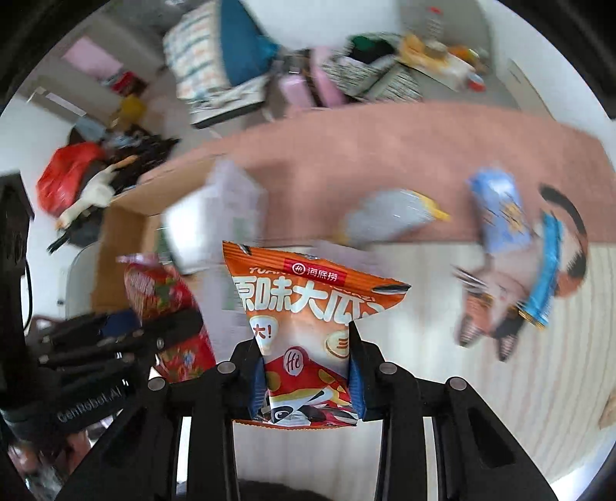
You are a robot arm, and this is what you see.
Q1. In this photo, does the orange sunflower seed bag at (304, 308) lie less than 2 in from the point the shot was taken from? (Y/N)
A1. N

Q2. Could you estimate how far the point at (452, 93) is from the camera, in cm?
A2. It's about 54.7 cm away.

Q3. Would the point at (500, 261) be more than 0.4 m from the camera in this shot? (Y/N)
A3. N

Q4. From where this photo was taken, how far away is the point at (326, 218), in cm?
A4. It's 30.8 cm away.

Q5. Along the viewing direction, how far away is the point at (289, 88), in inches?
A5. 30.0 in.

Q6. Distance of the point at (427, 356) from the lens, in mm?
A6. 235 mm, roughly.

